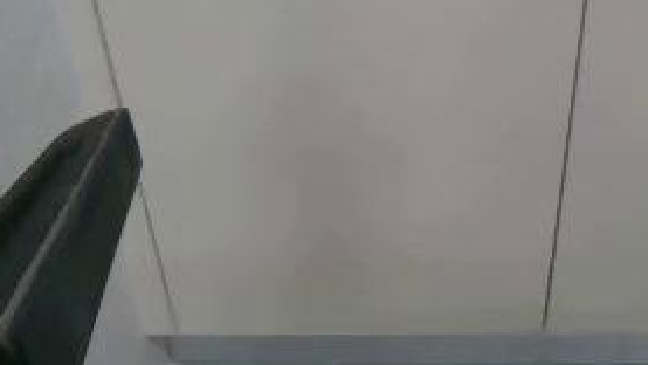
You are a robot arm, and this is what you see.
Estimate how far from the lens the double cabinet doors at pixel (604, 12) is.
A: 10.3 inches
B: 23.9 inches
C: 15.7 inches
B
Are the camera and the spot at pixel (174, 38) separated by more than 58 inches?
A: No
B: Yes
A
The spot at pixel (564, 71) — depth?
A: 25.2 inches
B: 39.7 inches
A
Estimate the distance that separates the spot at pixel (174, 38) and the double cabinet doors at pixel (604, 12).
A: 29.2 inches
B: 14.1 inches
B
Which one is more distant from the lens: the spot at pixel (501, 186) or the spot at pixel (401, 12)?
A: the spot at pixel (501, 186)
B: the spot at pixel (401, 12)
A
Seen from the camera, which is farther off, the spot at pixel (506, 22) or the spot at pixel (211, 211)?
A: the spot at pixel (211, 211)
B: the spot at pixel (506, 22)
A
